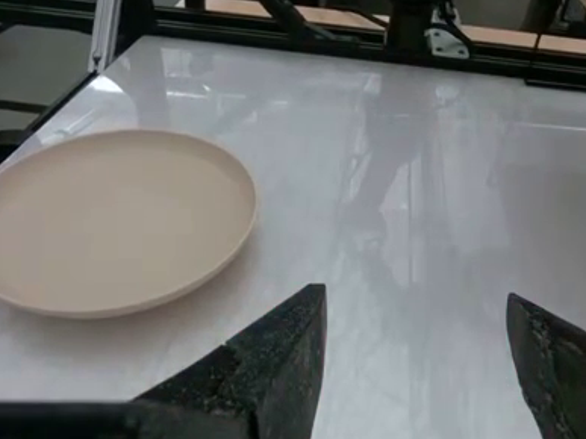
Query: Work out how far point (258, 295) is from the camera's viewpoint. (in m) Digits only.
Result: 0.348
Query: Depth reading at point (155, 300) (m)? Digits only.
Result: 0.311
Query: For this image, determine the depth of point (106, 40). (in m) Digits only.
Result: 0.611
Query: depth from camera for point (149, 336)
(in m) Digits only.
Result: 0.323
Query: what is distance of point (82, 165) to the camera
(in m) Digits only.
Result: 0.423
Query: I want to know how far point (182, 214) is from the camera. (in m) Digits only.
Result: 0.397
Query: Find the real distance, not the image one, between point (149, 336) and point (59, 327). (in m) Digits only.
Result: 0.056
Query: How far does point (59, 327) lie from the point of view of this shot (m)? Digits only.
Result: 0.328
